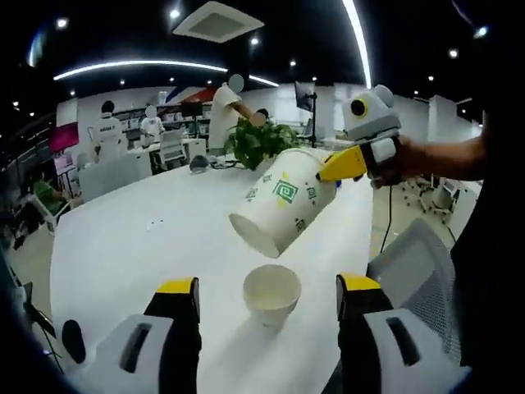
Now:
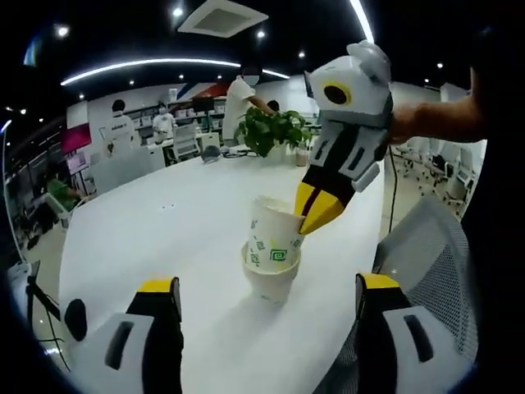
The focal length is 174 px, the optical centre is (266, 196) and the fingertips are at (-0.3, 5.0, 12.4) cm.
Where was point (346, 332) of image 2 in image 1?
[339, 351]
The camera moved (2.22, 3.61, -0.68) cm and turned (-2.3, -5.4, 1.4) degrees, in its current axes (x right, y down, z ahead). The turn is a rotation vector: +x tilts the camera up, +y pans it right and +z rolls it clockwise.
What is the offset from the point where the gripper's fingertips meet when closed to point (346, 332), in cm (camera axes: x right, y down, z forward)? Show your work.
Match in image 1: (339, 351)
Lens distortion: too large to triangulate
Estimated depth ≈ 17.7 cm
Right of the camera ≈ 11.8 cm
Down from the camera ≈ 19.9 cm
Offset = (right, down, depth) - fingertips = (11.8, 19.9, 17.7) - (-0.3, 5.0, 12.4) = (12.1, 14.9, 5.3) cm
Between the fingers? no
